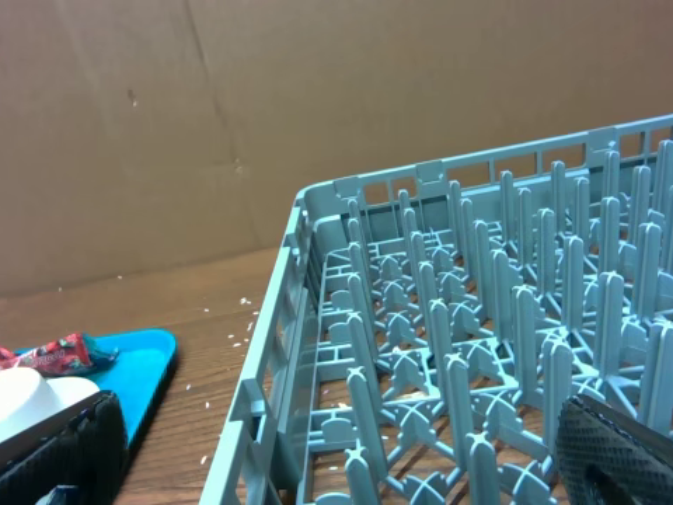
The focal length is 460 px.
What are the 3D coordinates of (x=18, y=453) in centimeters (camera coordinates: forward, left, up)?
(6.7, 4.7, -3.0)

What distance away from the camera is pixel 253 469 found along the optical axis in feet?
0.706

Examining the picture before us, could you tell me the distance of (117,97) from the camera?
55.5 centimetres

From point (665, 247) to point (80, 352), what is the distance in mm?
529

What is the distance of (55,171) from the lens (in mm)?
600

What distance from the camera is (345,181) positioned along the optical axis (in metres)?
0.512

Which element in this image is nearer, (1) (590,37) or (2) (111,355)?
(2) (111,355)

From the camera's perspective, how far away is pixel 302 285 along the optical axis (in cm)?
40.1

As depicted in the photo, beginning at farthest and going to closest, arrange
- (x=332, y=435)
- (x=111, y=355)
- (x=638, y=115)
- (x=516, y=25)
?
1. (x=638, y=115)
2. (x=516, y=25)
3. (x=111, y=355)
4. (x=332, y=435)

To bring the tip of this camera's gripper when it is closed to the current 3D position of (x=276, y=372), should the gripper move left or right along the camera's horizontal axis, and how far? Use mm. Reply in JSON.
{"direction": "left", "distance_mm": 37}

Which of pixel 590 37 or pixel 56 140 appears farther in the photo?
pixel 56 140

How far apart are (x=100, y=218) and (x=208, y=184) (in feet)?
0.539

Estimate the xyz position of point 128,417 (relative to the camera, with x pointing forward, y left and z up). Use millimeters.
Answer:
(381, 174, -138)

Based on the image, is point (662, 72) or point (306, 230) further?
point (662, 72)

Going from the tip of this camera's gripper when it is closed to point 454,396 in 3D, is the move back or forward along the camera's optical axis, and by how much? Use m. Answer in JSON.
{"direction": "forward", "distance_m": 0.154}

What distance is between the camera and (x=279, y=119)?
22.28 inches

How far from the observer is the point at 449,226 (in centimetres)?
53.2

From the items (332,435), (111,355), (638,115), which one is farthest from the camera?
(638,115)

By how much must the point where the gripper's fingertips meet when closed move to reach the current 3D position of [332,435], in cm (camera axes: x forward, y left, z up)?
(20.4, 0.3, -8.6)

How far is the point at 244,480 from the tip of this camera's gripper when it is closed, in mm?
138

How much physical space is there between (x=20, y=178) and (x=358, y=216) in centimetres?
46.1

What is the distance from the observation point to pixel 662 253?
0.386 metres

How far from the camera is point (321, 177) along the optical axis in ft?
1.968

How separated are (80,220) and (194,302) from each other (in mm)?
227

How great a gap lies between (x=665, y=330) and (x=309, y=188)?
0.362 m

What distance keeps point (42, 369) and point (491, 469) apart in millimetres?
407

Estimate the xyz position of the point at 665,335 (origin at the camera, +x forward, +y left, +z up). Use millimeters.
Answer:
(228, -167, -42)
